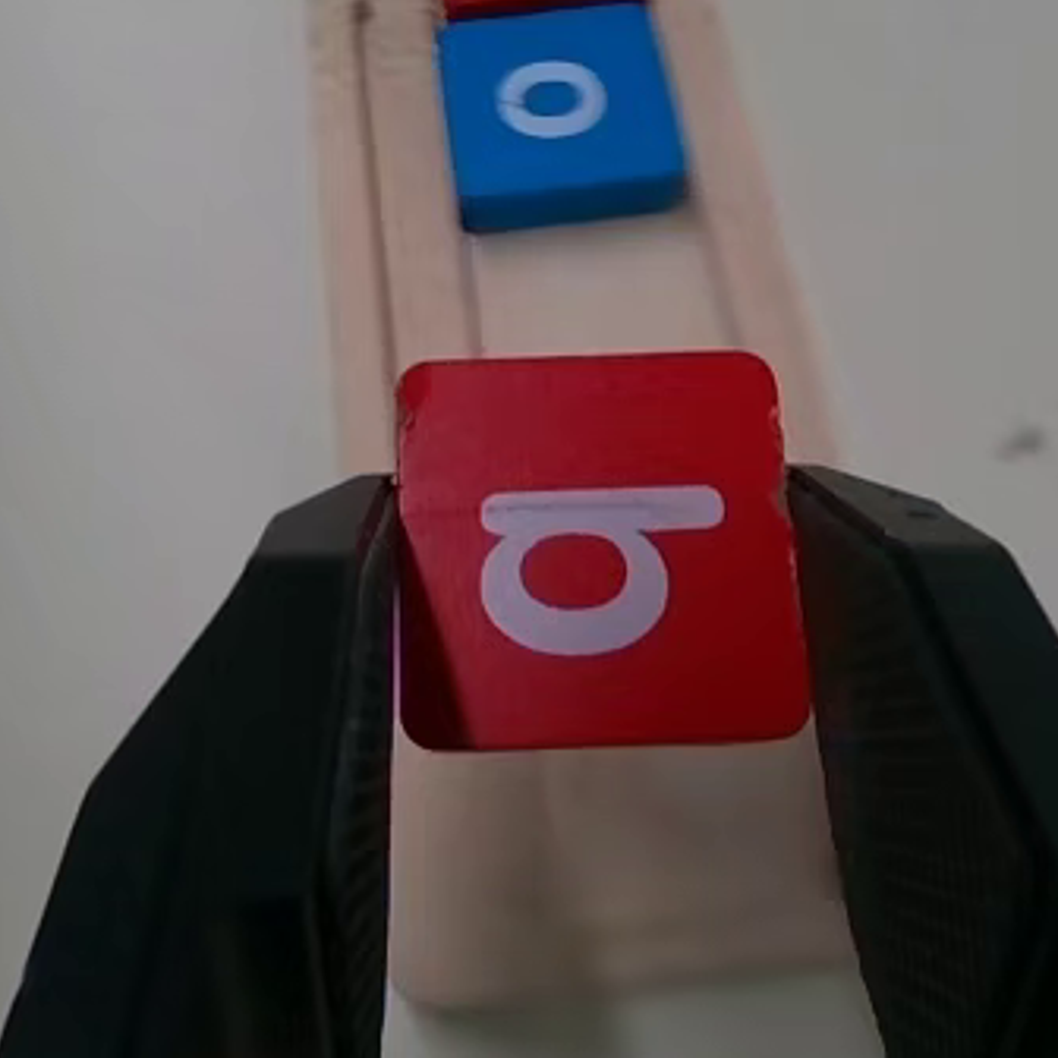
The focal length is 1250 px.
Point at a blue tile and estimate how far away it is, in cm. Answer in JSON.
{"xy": [562, 121], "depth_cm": 15.3}
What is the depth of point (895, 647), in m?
0.075
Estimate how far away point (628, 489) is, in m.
0.099
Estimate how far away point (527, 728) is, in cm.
9.2
